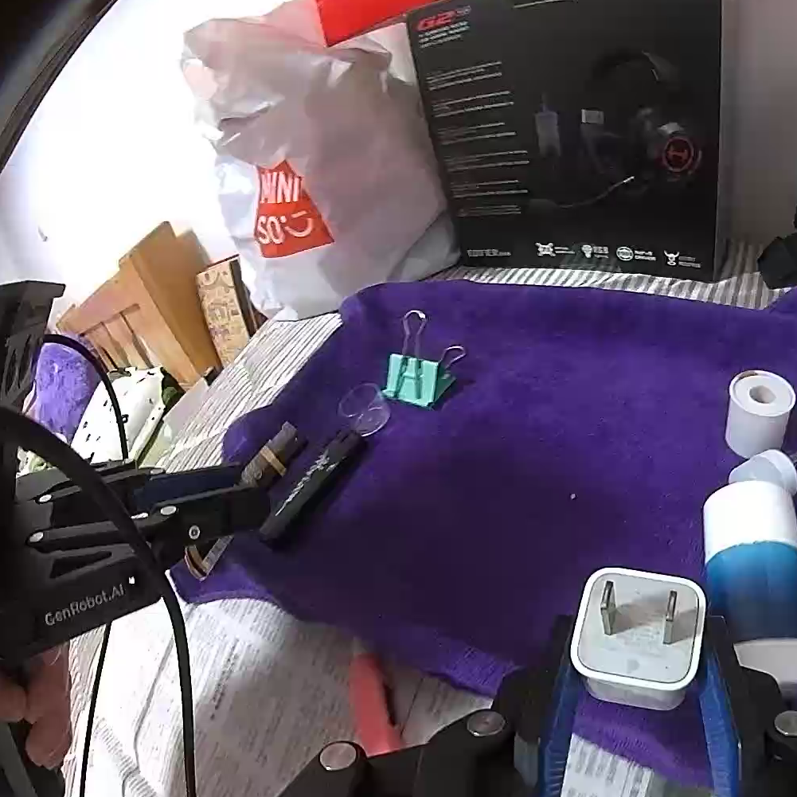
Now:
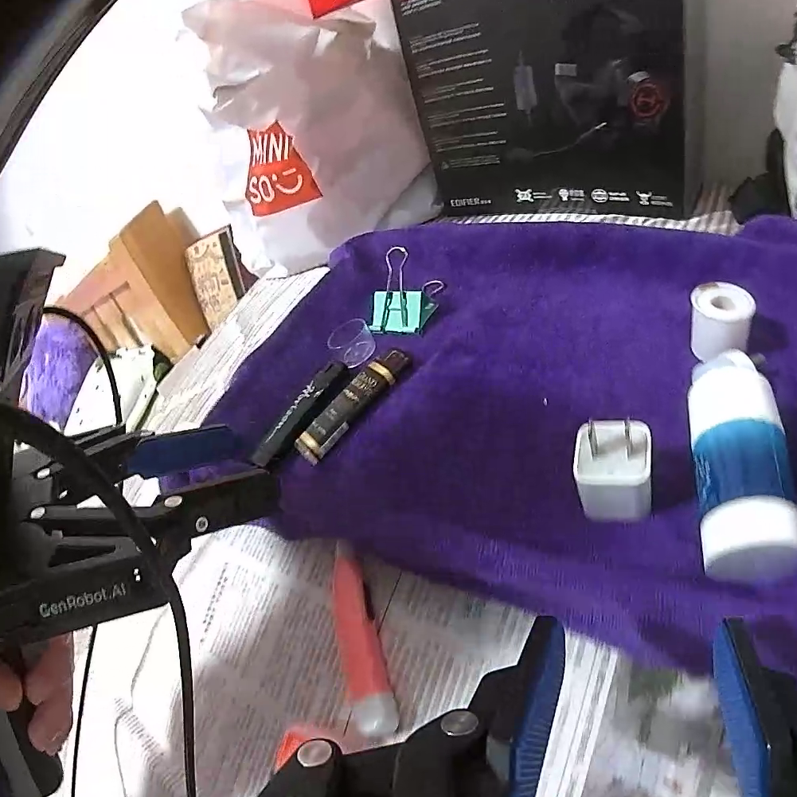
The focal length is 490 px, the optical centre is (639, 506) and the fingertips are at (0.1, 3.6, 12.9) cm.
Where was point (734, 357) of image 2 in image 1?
[772, 458]
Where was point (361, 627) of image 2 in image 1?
[384, 732]
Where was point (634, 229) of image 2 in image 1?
[665, 301]
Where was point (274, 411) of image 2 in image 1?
[285, 477]
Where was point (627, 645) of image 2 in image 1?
[660, 766]
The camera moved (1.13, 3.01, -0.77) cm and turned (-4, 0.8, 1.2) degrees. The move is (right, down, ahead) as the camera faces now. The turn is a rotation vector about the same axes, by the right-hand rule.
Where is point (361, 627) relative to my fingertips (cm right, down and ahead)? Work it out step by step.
In image 1: (384, 732)
Lens distortion: too large to triangulate
Estimated depth ≈ 16.6 cm
Right of the camera ≈ -11.0 cm
Down from the camera ≈ 4.8 cm
Offset = (right, down, depth) - fingertips = (-11.0, 4.8, 16.6) - (0.1, 3.6, 12.9) = (-11.1, 1.2, 3.7) cm
Would the fingertips close on that exact spot? no
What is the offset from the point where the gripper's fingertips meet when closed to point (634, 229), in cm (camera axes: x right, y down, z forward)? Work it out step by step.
In image 1: (665, 301)
Lens distortion: too large to triangulate
Estimated depth ≈ 24.8 cm
Right of the camera ≈ -0.3 cm
Down from the camera ≈ -15.8 cm
Offset = (right, down, depth) - fingertips = (-0.3, -15.8, 24.8) - (0.1, 3.6, 12.9) = (-0.4, -19.4, 11.9) cm
Would the fingertips close on that exact spot? no
